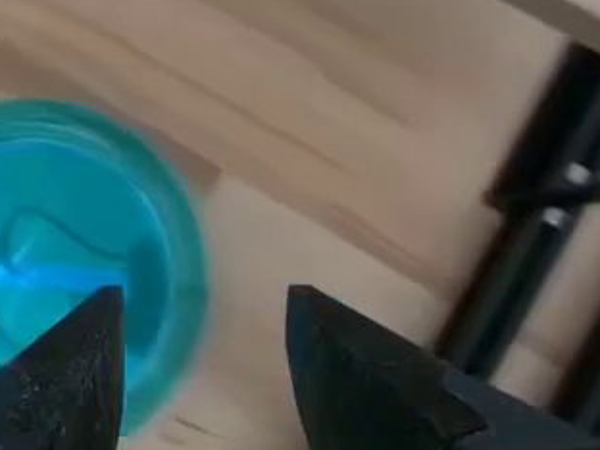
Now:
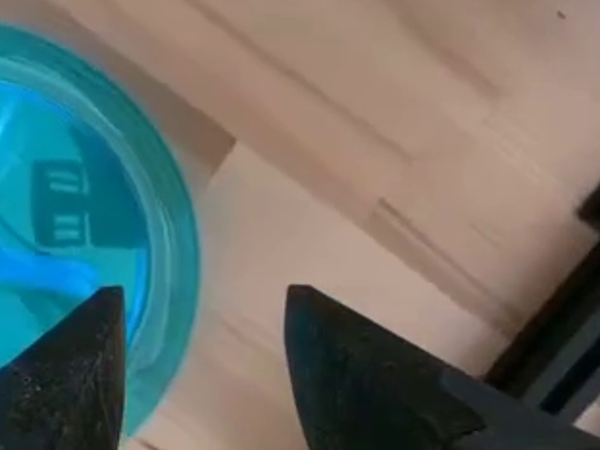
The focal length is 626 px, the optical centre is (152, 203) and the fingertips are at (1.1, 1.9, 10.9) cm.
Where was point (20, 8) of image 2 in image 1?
[53, 87]
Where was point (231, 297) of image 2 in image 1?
[231, 290]
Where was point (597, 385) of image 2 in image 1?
[513, 325]
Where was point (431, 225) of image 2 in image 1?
[374, 219]
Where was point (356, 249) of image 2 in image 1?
[322, 242]
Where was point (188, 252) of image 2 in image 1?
[196, 257]
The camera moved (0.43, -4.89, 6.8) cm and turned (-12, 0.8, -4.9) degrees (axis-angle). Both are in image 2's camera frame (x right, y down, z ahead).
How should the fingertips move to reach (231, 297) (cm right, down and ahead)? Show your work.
In image 1: (231, 290)
Lens distortion: small
With the camera's turn undone = (231, 290) rotated by (12, -0.8, 4.9) degrees = (219, 164)
Disparity in y = 164 − 297 = -133 px
Pixels from centre = 164 − 203 = -39 px
Depth = (focal length × move down − pixels from centre × move ahead) / disparity = (626 × (-4.89) − (-39) × 6.8) / (-133) = (-3061.14 − (-265.2)) / (-133) = -2795.94 / (-133) = 21.0 cm
Right of the camera = (x − centre x) × depth / focal length = (231 − 152) × 21.0 / 626 = 2.7 cm
Down from the camera = (y − centre y) × depth / focal length = (297 − 203) × 21.0 / 626 = 3.2 cm
Offset = (right, down, depth) − fingertips = (2.7, 3.2, 21.0) − (1.1, 1.9, 10.9) = (1.6, 1.3, 10.1) cm
Between the fingers? no
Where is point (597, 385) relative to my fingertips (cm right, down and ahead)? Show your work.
In image 1: (513, 325)
Lens distortion: small
With the camera's turn undone = (513, 325) rotated by (12, -0.8, 4.9) degrees = (487, 221)
Disparity in y = 221 − 385 = -164 px
Pixels from centre = 221 − 203 = 18 px
Depth = (focal length × move down − pixels from centre × move ahead) / disparity = (626 × (-4.89) − 18 × 6.8) / (-164) = (-3061.14 − 122.4) / (-164) = -3183.54 / (-164) = 19.4 cm
Right of the camera ≈ 14.0 cm
Down from the camera ≈ 5.7 cm
Offset = (right, down, depth) − fingertips = (14.0, 5.7, 19.4) − (1.1, 1.9, 10.9) = (12.9, 3.8, 8.5) cm
Between the fingers? no
